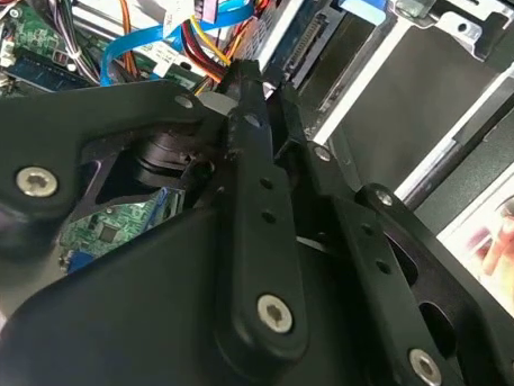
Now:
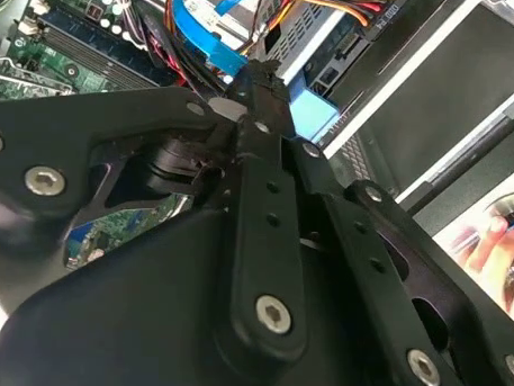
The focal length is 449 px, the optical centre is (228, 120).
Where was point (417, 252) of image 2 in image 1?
on the gripper
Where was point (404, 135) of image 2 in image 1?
[376, 156]
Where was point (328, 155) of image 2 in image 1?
hidden
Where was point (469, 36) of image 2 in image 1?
[432, 47]
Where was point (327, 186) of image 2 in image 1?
on the gripper
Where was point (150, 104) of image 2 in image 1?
on the gripper
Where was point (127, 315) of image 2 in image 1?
on the gripper
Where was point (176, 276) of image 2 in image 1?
on the gripper
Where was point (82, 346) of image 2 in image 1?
on the gripper
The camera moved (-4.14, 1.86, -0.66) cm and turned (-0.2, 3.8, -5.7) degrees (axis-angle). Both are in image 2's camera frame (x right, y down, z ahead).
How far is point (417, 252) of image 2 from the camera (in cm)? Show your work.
In image 1: it moves with the camera, so can't triangulate
Depth by eye ≈ 10.2 cm
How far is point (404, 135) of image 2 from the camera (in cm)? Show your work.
In image 1: (376, 156)
Lens distortion: small
Without the rotation = (376, 156) rotated by (0.2, -3.8, 5.7) degrees = (340, 167)
Disparity in x = 340 - 404 = -64 px
Pixels from centre = 340 - 228 = 112 px
Depth = (focal length * move right - pixels from centre * move ahead) / disparity = (449 * (-4.14) - 112 * (-0.66)) / (-64) = (-1858.86 - (-73.92)) / (-64) = -1784.94 / (-64) = 27.9 cm
